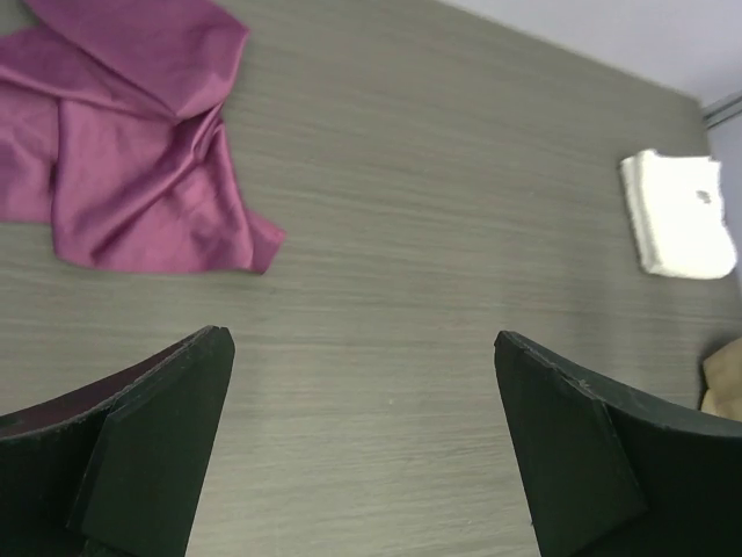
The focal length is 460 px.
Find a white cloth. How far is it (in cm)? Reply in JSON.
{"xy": [678, 221], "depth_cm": 64.6}
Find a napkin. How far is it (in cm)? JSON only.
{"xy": [128, 151], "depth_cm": 39.2}
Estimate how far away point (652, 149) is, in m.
0.701
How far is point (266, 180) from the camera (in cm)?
44.3
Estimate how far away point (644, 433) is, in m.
0.069
